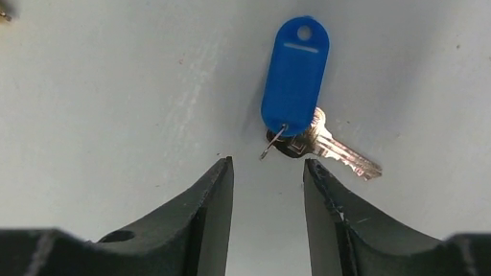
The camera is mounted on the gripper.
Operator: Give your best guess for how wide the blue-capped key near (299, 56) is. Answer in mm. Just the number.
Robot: 22
